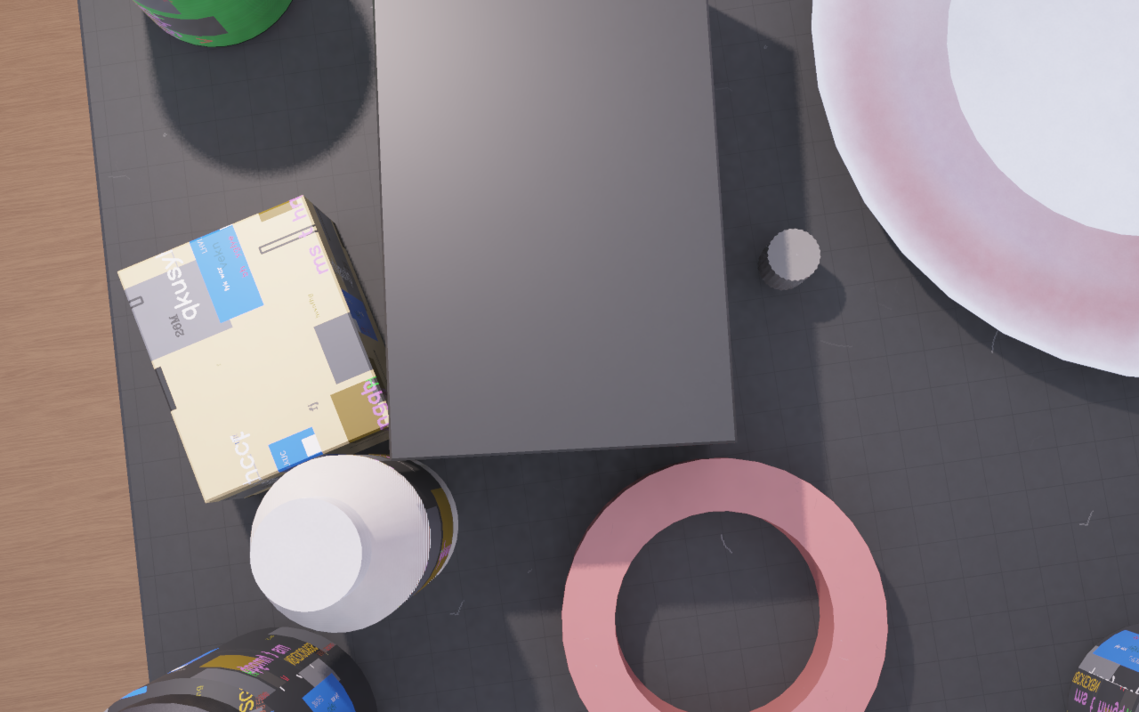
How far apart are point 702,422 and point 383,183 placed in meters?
0.124

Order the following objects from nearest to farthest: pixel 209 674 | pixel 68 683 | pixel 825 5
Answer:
pixel 209 674 < pixel 825 5 < pixel 68 683

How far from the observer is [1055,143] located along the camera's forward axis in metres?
0.411

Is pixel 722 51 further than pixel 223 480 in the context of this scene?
Yes

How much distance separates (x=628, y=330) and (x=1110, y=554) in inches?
8.22

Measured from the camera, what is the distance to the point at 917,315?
41.0cm

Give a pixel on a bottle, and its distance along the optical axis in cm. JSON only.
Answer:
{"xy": [351, 538], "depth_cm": 29.1}

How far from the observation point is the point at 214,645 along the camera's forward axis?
405 mm

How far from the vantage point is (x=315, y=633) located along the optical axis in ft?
1.328

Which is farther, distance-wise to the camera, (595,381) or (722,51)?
(722,51)

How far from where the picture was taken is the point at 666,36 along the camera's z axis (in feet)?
1.126

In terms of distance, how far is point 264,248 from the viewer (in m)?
0.368

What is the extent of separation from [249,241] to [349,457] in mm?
91

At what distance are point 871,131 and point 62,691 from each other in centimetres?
110.5

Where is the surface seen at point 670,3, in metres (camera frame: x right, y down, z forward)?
(0.032, -0.111, 0.344)

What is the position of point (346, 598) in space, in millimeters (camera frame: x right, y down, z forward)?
(-63, 68, 306)

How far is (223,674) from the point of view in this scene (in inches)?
12.52

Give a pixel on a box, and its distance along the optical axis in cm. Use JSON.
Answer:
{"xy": [262, 348], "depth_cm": 36.6}

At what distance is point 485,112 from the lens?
34.2cm
